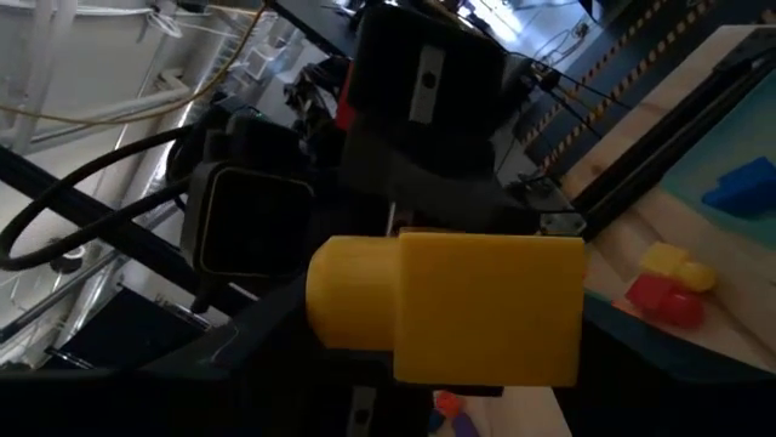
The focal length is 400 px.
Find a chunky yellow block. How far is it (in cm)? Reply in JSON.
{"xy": [663, 259], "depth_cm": 38.3}
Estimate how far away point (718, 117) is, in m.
0.458
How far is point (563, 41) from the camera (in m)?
3.514
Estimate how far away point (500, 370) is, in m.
0.081
